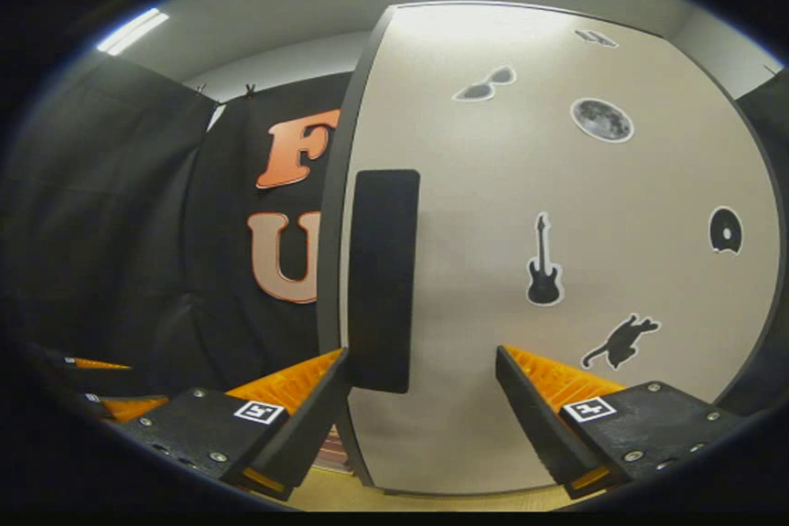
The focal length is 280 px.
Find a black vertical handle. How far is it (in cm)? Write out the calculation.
Position in the image: (382, 279)
Endpoints: (347, 279), (413, 282)
Apparent size = √((413 - 347)² + (282 - 279)²) = 66 px
Real size ≈ 3.6 cm
Depth = focal length · real size / apparent size = 280 · 3.6 / 66 = 15.3 cm
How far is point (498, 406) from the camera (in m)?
0.17
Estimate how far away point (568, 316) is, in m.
0.17
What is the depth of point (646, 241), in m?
0.16
